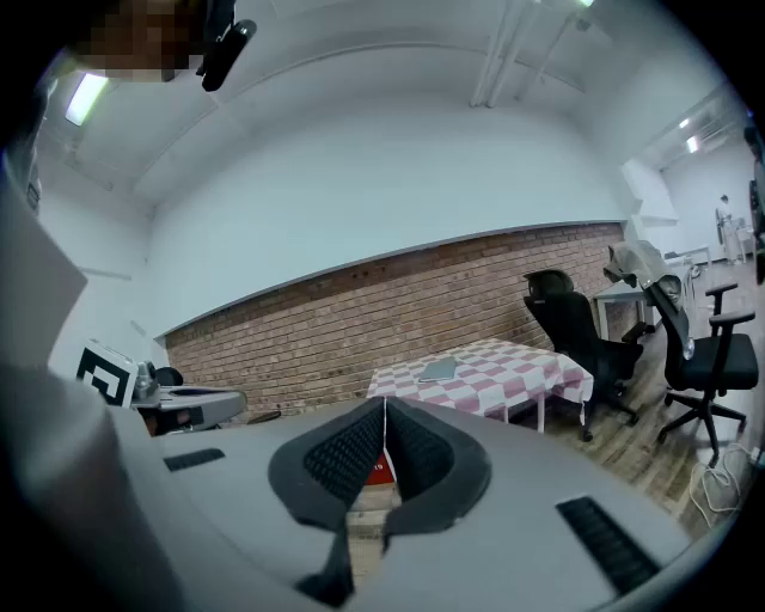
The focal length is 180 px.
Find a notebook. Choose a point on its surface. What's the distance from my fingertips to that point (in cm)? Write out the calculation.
Where the fingertips would meet: pixel (373, 391), depth ≈ 10.7 cm
Notebook: pixel (439, 371), depth ≈ 79.0 cm
Forward = object depth - fingertip depth = 79.0 - 10.7 = 68.3 cm
Right of the fingertips ≈ 25.8 cm
Down from the fingertips ≈ 24.8 cm
Straight-line distance = sqrt(forward^2 + right^2 + down^2) = sqrt(68.3^2 + 25.8^2 + 24.8^2) = 77.1 cm
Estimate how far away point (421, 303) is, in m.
1.138
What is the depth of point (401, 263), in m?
1.157
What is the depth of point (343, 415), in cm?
7.7
